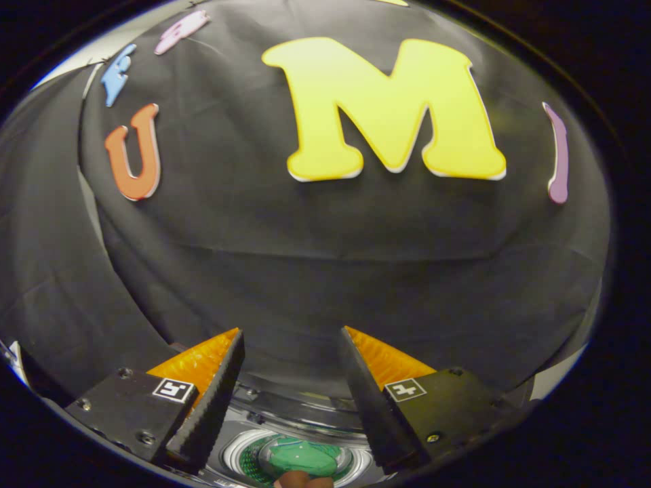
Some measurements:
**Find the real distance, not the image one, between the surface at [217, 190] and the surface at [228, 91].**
The distance is about 9.8 inches.

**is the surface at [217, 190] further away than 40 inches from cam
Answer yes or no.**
no

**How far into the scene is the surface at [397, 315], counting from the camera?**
I'd estimate 18.8 inches.

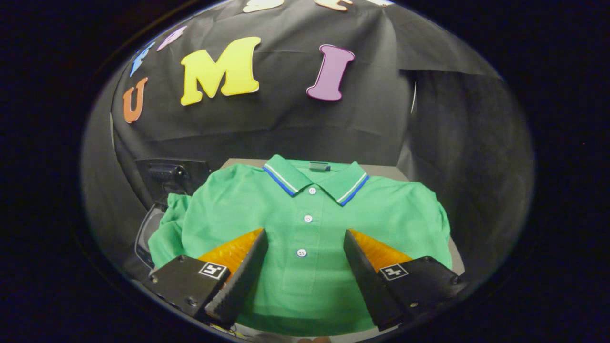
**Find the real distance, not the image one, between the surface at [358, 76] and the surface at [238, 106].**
The distance is about 19.9 inches.

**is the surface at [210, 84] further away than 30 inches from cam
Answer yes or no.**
no

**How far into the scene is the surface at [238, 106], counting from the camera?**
I'd estimate 20.1 inches.

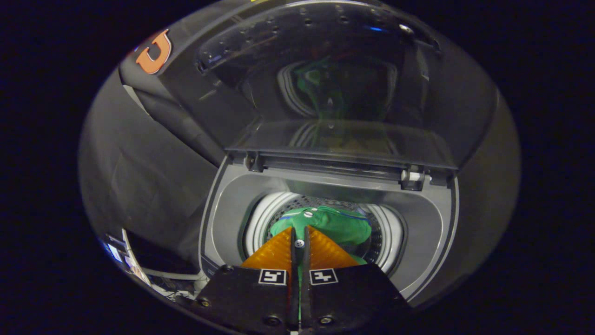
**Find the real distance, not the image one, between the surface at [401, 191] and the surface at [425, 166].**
The distance is about 1.7 inches.

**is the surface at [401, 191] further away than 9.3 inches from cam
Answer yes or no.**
no

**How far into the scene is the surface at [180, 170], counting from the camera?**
I'd estimate 27.0 inches.

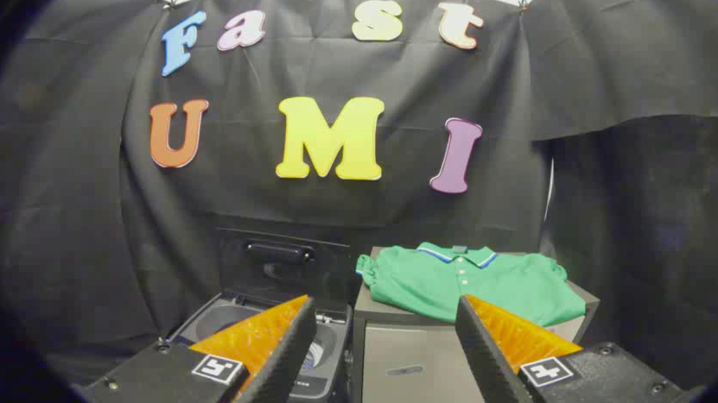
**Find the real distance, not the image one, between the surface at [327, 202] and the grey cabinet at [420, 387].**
The distance is about 29.0 inches.

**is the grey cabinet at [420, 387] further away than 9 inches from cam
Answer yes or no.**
yes

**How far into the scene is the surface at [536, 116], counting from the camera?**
I'd estimate 33.8 inches.

